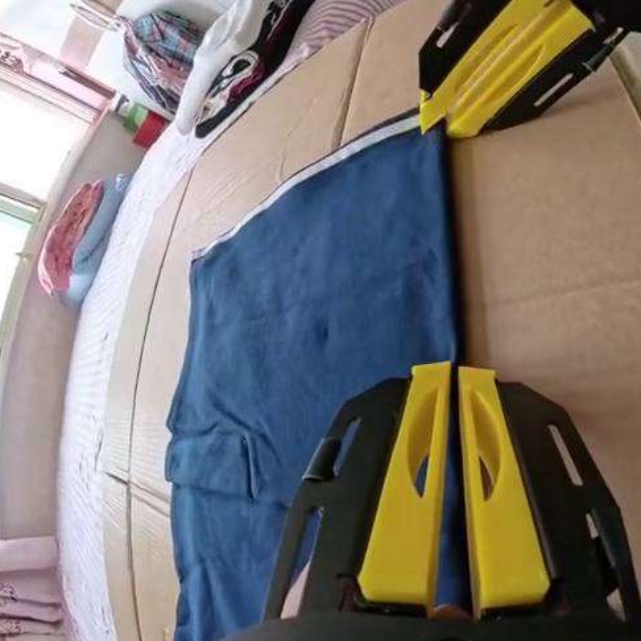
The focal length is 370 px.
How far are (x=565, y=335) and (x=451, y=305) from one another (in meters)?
0.101

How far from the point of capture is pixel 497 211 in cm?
30.9

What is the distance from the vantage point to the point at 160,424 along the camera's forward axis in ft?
2.517

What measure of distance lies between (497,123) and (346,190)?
0.634 ft

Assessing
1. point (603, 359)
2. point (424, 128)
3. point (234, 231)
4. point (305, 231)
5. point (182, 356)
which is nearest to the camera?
point (603, 359)

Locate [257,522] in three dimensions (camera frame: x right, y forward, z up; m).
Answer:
(-0.085, 0.397, -0.226)

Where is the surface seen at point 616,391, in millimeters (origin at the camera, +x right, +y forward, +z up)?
(199, 194, -45)

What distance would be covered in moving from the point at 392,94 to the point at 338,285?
1.038 feet

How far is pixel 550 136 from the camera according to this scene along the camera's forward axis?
29.2 centimetres

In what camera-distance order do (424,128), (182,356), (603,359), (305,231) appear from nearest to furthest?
(603,359) < (424,128) < (305,231) < (182,356)

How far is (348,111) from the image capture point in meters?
0.563

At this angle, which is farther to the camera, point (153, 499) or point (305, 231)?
point (153, 499)

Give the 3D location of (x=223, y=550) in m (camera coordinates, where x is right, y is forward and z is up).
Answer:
(-0.146, 0.434, -0.287)

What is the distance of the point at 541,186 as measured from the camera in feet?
0.931

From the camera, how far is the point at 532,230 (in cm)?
27.9

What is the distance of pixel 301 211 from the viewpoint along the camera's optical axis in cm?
50.4

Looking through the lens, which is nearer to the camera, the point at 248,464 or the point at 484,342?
the point at 484,342

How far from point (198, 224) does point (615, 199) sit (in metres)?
0.888

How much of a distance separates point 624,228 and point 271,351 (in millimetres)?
392

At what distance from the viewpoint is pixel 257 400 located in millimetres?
448

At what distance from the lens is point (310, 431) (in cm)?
37.1

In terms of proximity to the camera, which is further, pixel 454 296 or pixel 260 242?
pixel 260 242

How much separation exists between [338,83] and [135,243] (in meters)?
1.496
